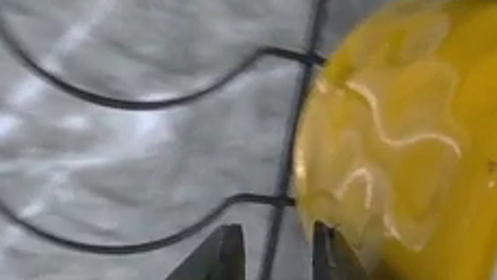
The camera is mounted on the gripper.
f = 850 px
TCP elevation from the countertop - 7.3 centimetres
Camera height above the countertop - 21.2 centimetres
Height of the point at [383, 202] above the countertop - 7.9 centimetres
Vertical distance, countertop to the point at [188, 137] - 0.0 centimetres
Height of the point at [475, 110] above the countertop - 9.2 centimetres
